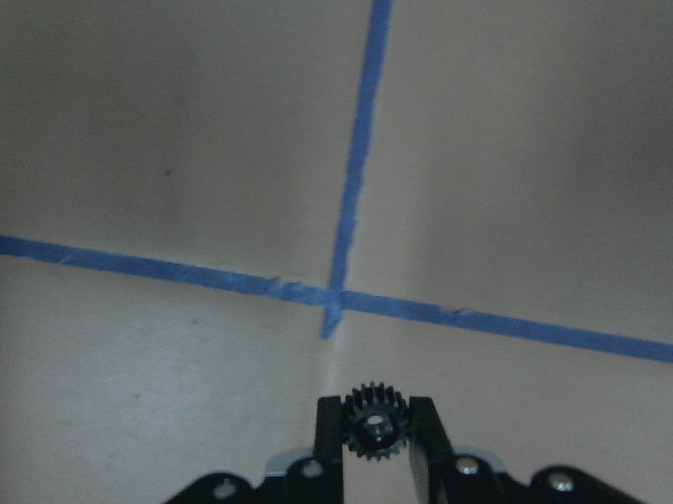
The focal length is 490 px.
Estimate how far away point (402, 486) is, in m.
0.263
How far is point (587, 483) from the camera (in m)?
0.104
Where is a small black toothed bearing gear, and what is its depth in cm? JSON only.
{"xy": [376, 429], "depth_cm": 15.2}
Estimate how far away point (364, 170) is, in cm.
24.8
